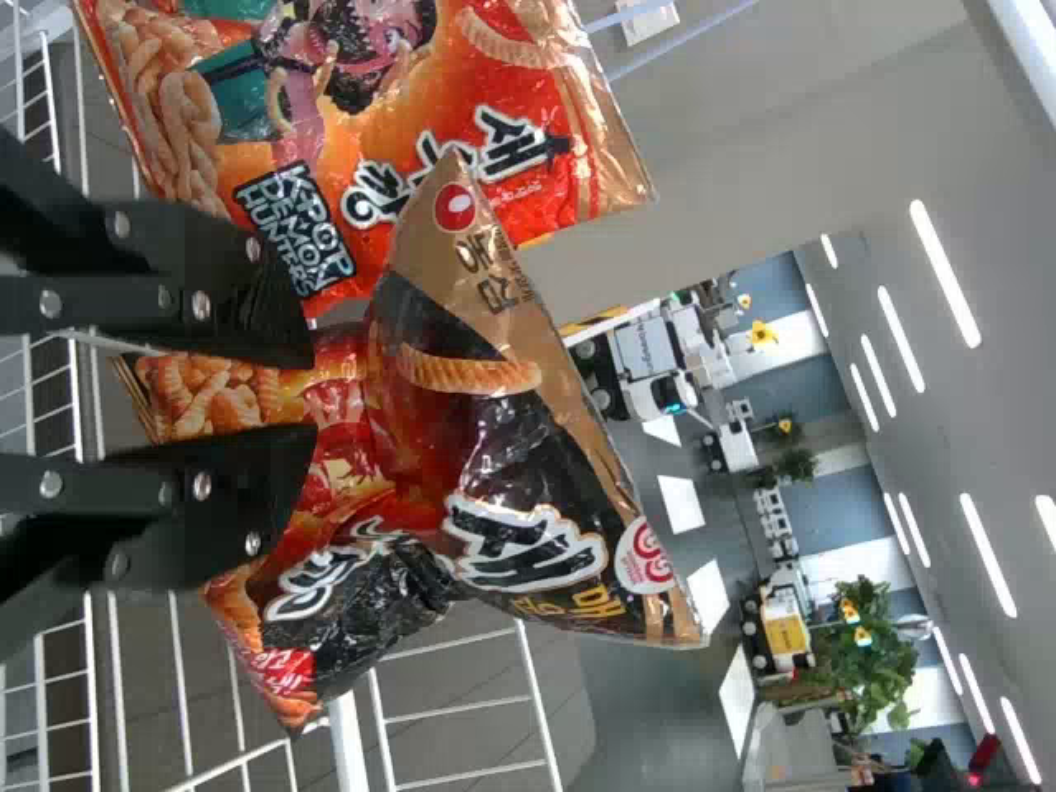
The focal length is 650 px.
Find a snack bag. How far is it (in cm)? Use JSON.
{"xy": [291, 116], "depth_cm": 25.8}
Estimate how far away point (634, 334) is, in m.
3.91
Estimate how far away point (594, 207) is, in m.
0.28
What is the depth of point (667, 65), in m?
1.36
